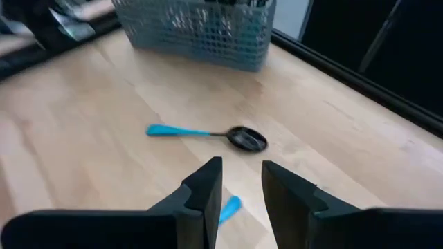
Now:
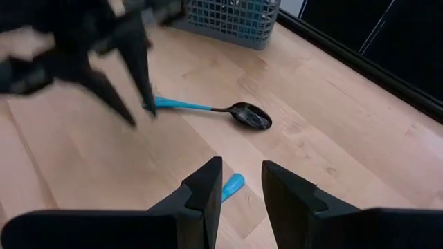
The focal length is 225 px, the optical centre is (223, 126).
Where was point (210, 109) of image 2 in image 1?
[209, 134]
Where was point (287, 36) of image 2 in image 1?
[282, 57]
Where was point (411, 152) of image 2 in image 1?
[408, 168]
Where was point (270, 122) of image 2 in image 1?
[266, 144]
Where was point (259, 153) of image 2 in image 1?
[255, 174]
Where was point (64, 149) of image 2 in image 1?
[76, 178]
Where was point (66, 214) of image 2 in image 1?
on the gripper
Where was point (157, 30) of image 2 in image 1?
[156, 59]
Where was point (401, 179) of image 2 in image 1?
[398, 196]
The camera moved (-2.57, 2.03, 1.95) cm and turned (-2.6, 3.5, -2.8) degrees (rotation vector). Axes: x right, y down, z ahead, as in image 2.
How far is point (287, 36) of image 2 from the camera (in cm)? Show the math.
Same point in image 1: (282, 57)
Lens distortion: small
Corrected for the turn = (282, 57) rotated by (2.6, -3.5, 2.8) degrees = (272, 49)
Shift in x = 272 − 287 = -15 px
Pixels from centre = 272 − 223 = 49 px
Depth = (focal length × move right − pixels from centre × move ahead) / shift = (225 × (-2.57) − 49 × 1.95) / (-15) = (-578.25 − 95.55) / (-15) = -673.8 / (-15) = 44.9 cm
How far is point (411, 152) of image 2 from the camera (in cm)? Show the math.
Same point in image 1: (408, 168)
Lens distortion: small
Corrected for the turn = (408, 168) rotated by (2.6, -3.5, 2.8) degrees = (383, 164)
Shift in x = 383 − 411 = -28 px
Pixels from centre = 383 − 223 = 160 px
Depth = (focal length × move right − pixels from centre × move ahead) / shift = (225 × (-2.57) − 160 × 1.95) / (-28) = (-578.25 − 312) / (-28) = -890.25 / (-28) = 31.8 cm
